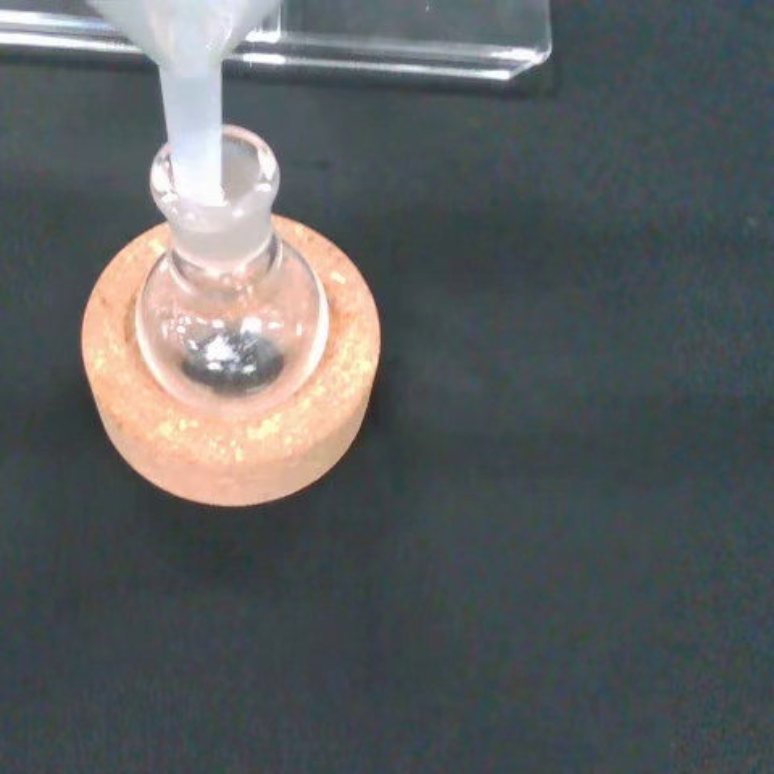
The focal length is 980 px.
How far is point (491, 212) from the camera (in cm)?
31.1
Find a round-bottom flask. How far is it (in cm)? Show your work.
Pixel: (231, 305)
Endpoints: (137, 307), (294, 249)
Apparent size = sqrt((294 - 137)^2 + (307 - 249)^2) = 167 px
Real size: about 4.3 cm
Distance = focal length * real size / apparent size = 980 * 4.3 / 167 = 25.2 cm
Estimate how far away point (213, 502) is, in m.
0.263
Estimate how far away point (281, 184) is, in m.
0.314
